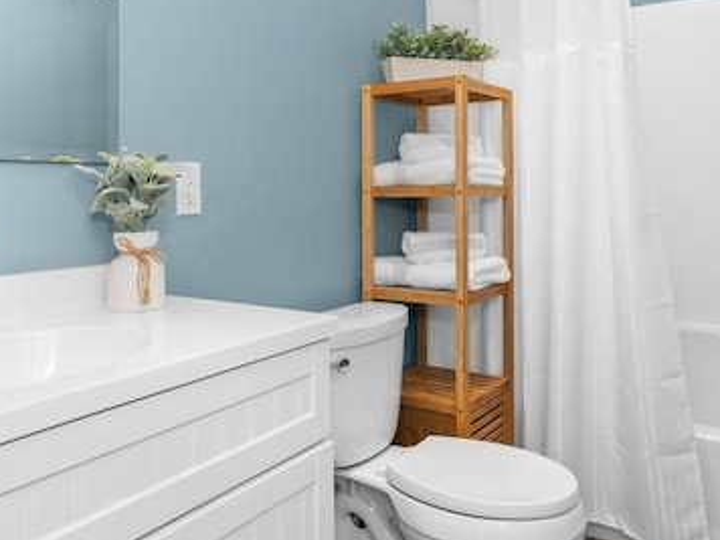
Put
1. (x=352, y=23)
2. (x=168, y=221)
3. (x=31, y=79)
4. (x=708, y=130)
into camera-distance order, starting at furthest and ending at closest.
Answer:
(x=708, y=130) → (x=352, y=23) → (x=168, y=221) → (x=31, y=79)

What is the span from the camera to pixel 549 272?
2152 mm

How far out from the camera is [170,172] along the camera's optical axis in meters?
1.31

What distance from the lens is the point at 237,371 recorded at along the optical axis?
993 millimetres

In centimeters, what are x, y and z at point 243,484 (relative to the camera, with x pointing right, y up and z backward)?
(-16, -30, -102)

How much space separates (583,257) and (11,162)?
1.55m

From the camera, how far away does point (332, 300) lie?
1.99m

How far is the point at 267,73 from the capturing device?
1.69 meters

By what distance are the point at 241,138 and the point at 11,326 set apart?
0.69 metres

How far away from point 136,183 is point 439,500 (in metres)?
0.88

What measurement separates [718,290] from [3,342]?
2.35 m

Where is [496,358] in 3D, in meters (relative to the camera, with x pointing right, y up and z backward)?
(0.43, -0.27, -2.28)

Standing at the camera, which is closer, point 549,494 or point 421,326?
point 549,494

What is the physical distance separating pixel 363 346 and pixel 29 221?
31.4 inches

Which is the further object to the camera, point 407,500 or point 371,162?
point 371,162

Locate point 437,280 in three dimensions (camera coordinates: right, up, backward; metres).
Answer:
(0.21, -0.02, -1.99)

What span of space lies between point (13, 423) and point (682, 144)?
2479 mm

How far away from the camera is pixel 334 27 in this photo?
1.92 meters

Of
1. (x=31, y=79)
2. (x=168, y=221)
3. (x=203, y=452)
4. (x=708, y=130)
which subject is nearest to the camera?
(x=203, y=452)

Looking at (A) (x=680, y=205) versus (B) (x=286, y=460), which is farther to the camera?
(A) (x=680, y=205)

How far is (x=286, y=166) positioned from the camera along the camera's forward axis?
1.78 m

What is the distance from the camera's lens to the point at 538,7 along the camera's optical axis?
6.92 ft

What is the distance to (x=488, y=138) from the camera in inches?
86.4
